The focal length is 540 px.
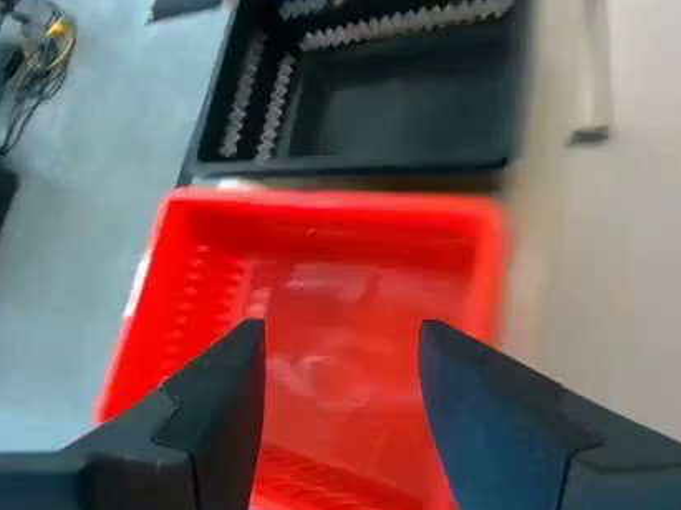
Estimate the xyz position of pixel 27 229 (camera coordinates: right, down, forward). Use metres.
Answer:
(-1.456, -0.119, 2.368)

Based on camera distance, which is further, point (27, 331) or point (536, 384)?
point (27, 331)

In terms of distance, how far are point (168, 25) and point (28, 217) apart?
1099 millimetres

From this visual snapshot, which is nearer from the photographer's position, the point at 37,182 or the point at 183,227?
the point at 183,227

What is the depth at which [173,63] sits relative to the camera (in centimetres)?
220.5

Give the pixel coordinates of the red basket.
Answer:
[323, 318]

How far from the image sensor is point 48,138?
2533mm

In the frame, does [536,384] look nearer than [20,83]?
Yes

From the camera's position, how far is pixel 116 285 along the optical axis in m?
1.955

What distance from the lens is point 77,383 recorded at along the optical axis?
1.899 metres

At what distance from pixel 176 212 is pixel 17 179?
273.2cm

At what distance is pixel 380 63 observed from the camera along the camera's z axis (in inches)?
14.68

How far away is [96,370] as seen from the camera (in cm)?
186.8

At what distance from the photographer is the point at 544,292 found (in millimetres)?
369

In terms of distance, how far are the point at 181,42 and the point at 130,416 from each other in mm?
2429

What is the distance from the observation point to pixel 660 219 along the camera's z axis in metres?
0.350

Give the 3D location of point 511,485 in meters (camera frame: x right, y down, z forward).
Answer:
(0.022, 0.030, 0.072)

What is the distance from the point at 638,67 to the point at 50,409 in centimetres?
213.3
